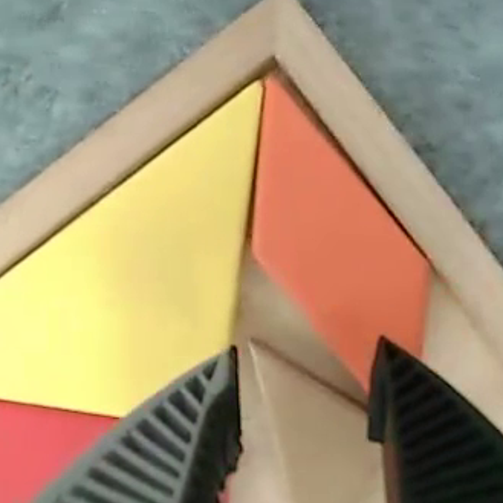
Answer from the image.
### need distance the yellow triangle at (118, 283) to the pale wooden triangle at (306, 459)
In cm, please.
I'd say 4.8 centimetres.

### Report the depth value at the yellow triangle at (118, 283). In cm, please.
Somewhere near 12.7 centimetres.

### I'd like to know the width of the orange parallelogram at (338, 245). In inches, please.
About 1.0 inches, judging by the image.

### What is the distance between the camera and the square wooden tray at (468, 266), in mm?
130 millimetres from the camera.

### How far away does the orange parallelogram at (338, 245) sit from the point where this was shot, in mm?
128 millimetres from the camera.

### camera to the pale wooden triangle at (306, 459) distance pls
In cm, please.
About 13.2 centimetres from the camera.

